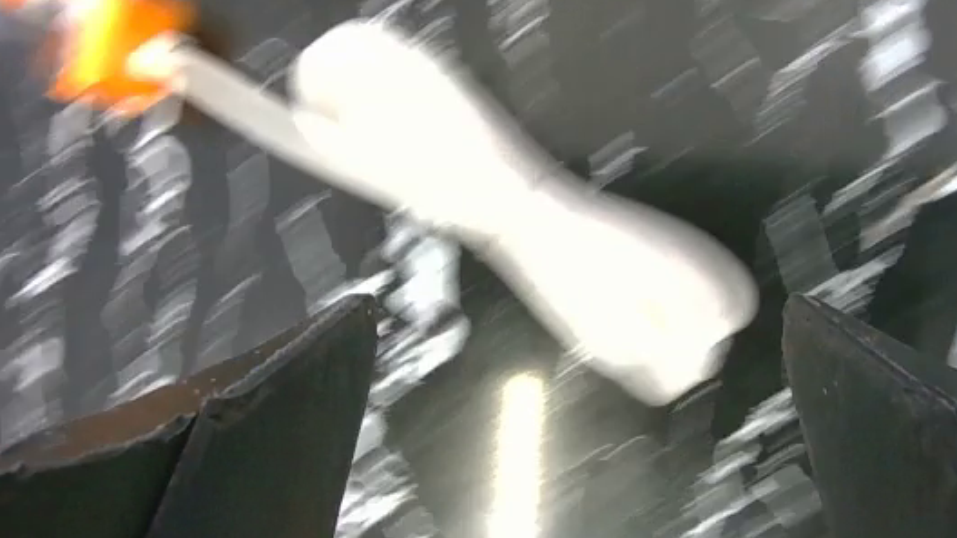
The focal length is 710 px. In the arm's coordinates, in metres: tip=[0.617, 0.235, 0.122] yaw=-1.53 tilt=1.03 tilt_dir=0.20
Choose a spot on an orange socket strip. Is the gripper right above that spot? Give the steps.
Orange socket strip: pixel (116, 11)
Going straight down, the gripper lands at: (651, 314)
Error right in the image ≈ -0.217 m
Error up in the image ≈ 0.127 m
Image right, in the arm's axes = (cos(yaw), sin(yaw)) = (cos(-1.53), sin(-1.53)) = (0.041, -0.999)
Image up, in the arm's axes = (-sin(yaw), cos(yaw)) = (0.999, 0.041)
Move = error right × image right + error up × image up = -0.217 × (0.041, -0.999) + 0.127 × (0.999, 0.041) = (0.118, 0.222) m
Target = tip + move = (0.617, 0.235) + (0.118, 0.222) = (0.735, 0.457) m
Distance to move = √(0.118² + 0.222²) = 0.251 m
Lined up (within 0.02 m)? 0.251 ≥ 0.02, so no
